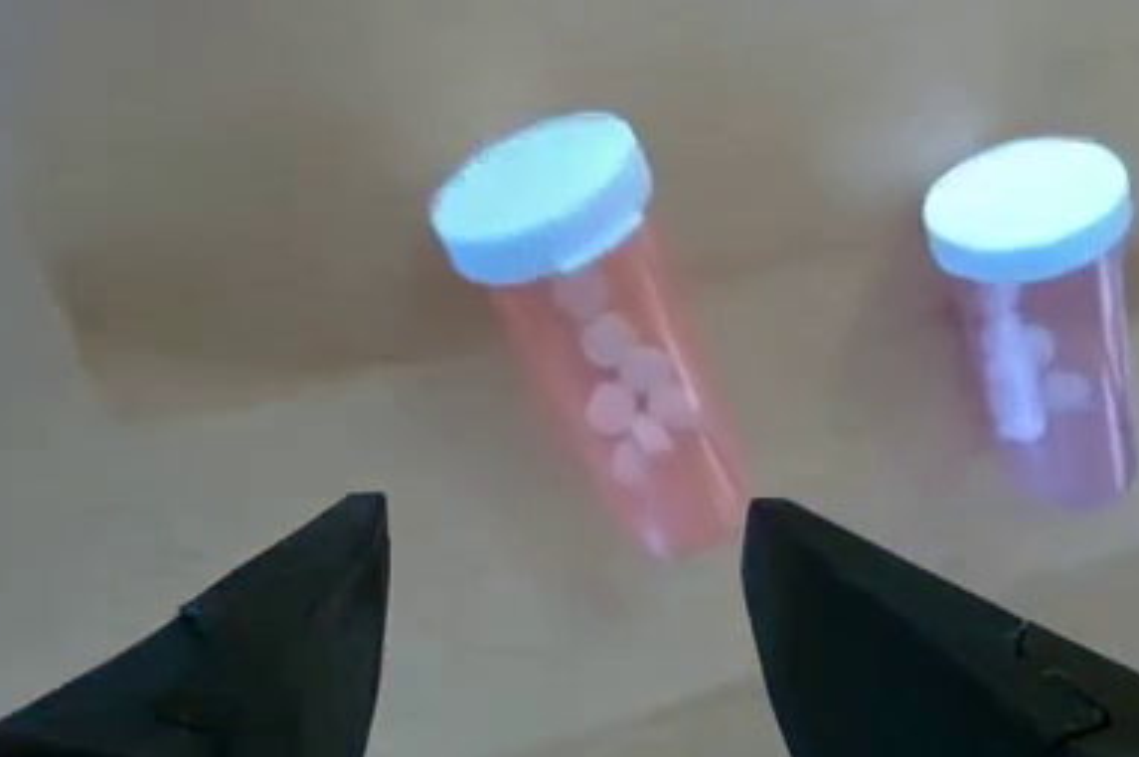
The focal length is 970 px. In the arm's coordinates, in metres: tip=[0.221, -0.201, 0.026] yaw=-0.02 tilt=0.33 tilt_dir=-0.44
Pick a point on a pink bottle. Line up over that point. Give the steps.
Pink bottle: at (520, 233)
Going straight down, the gripper lands at: (438, 310)
Offset right in the picture ≈ 0.007 m
Offset up in the picture ≈ 0.021 m
Picture right, in the arm's axes = (cos(yaw), sin(yaw)) = (cos(-0.02), sin(-0.02)) = (1.000, -0.020)
Picture up, in the arm's axes = (-sin(yaw), cos(yaw)) = (0.020, 1.000)
Move = offset right × picture right + offset up × picture up = 0.007 × (1.000, -0.020) + 0.021 × (0.020, 1.000) = (0.007, 0.021) m
Goal = tip + move = (0.221, -0.201) + (0.007, 0.021) = (0.228, -0.180) m
Length of the move = √(0.007² + 0.021²) = 0.022 m
Lined up already (within 0.02 m)? 0.022 ≥ 0.02, so no
